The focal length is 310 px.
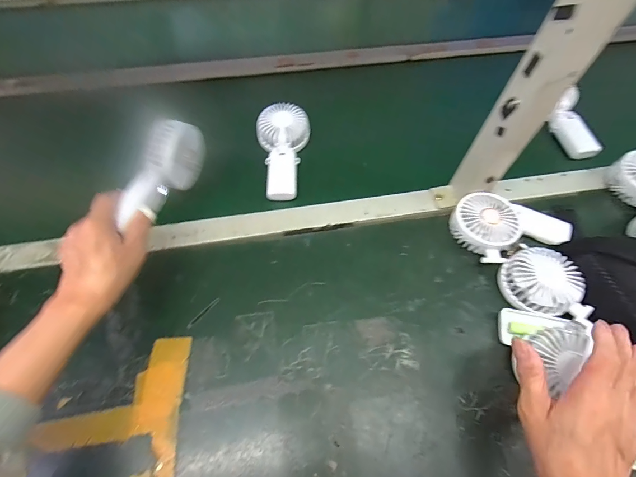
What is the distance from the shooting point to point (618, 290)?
1.230 ft

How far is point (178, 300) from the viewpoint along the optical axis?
1.354 feet

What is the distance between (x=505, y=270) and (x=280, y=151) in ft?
1.234

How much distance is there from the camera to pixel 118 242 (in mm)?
328

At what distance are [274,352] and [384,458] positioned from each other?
0.164m

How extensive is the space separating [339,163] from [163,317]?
445 mm

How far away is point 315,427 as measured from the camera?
1.140ft

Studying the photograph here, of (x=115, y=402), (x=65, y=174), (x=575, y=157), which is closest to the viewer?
(x=115, y=402)

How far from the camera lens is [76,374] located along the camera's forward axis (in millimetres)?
369

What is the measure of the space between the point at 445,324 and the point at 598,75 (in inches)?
53.21

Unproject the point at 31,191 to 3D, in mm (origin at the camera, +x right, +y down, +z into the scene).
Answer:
(-601, -99, 658)

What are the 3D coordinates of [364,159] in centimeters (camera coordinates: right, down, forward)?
(10.0, -17.0, 67.5)

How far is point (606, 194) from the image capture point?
51.1cm

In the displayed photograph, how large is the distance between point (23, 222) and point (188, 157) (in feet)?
1.626

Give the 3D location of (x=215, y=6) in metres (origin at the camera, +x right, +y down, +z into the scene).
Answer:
(-0.297, -0.672, 0.913)

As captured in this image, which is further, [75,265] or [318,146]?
[318,146]

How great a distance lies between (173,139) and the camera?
0.395 meters

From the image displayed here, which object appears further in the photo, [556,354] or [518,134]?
[518,134]

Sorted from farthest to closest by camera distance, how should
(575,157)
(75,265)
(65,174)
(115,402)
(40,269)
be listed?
(65,174) → (575,157) → (40,269) → (115,402) → (75,265)

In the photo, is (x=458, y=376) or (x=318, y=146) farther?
(x=318, y=146)

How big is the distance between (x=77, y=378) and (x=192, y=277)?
16.7cm

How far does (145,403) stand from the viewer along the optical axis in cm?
35.4

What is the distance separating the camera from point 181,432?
1.128ft
